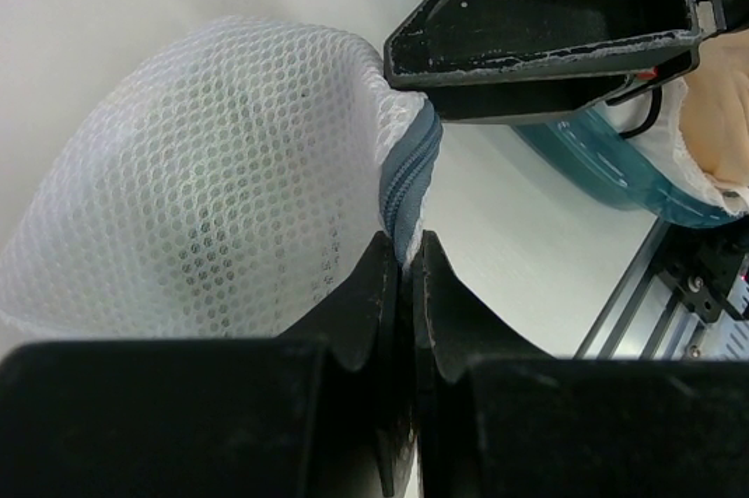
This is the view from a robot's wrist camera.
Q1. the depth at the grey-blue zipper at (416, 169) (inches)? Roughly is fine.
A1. The depth is 5 in.

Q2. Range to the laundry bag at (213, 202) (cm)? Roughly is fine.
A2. The depth is 17 cm.

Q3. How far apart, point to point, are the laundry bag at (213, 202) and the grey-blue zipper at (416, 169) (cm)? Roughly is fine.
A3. About 7 cm.

